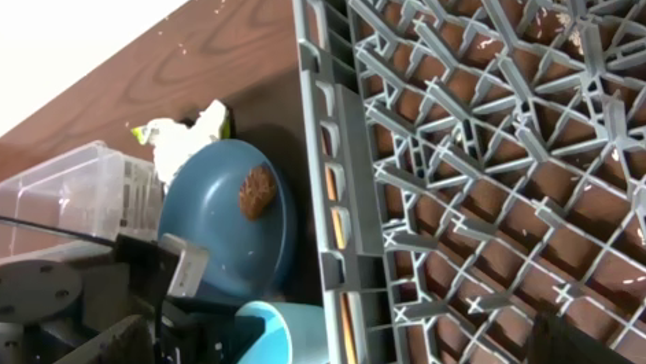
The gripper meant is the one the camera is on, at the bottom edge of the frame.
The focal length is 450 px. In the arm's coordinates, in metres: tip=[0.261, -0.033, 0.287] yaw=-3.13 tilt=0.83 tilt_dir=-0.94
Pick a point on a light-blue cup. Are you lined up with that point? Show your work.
Light-blue cup: at (287, 355)
Where the gripper would land, going straight down: (553, 306)
Error right in the image ≈ -0.213 m
Error up in the image ≈ -0.046 m
Image right, in the arm's axes = (cos(yaw), sin(yaw)) = (cos(-3.13), sin(-3.13)) = (-1.000, -0.012)
Image up, in the arm's axes = (-sin(yaw), cos(yaw)) = (0.012, -1.000)
Move = error right × image right + error up × image up = -0.213 × (-1.000, -0.012) + (-0.046) × (0.012, -1.000) = (0.212, 0.049) m
Goal = tip + move = (0.261, -0.033) + (0.212, 0.049) = (0.473, 0.016) m
Length of the move = √(0.212² + 0.049²) = 0.218 m
Lined up (within 0.02 m)? 0.218 ≥ 0.02, so no
